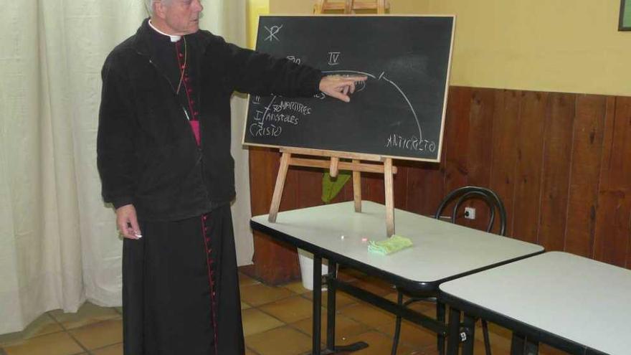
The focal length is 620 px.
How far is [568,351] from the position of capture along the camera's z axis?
4.99 feet

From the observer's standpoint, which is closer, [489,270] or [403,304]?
[489,270]

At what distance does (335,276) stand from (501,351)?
0.94 m

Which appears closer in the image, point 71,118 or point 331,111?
point 331,111

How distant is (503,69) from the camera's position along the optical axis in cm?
366

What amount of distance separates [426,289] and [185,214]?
86 centimetres

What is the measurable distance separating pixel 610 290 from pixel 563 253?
37 cm

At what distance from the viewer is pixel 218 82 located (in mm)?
2287

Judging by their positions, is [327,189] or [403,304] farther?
[327,189]

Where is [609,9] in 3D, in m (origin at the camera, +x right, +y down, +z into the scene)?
(1.47, -0.84, 3.12)

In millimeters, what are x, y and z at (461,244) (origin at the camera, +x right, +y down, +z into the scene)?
(557, 254, 2373)

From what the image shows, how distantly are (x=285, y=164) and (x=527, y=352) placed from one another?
50.6 inches

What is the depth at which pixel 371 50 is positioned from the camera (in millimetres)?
2648

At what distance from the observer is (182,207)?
2.16 m

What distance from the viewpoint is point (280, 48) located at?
285cm

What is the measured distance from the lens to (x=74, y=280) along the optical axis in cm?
339

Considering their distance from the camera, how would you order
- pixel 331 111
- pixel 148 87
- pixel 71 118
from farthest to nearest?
pixel 71 118 > pixel 331 111 > pixel 148 87

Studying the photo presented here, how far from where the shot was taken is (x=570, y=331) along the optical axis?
1.56 metres

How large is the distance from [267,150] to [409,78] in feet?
4.79

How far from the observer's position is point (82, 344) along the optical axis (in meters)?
3.11

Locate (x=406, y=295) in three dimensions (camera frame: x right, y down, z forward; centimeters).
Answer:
(48, 61, 324)

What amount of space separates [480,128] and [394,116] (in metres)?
1.44

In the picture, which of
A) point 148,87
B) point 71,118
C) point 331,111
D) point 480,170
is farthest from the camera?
point 480,170
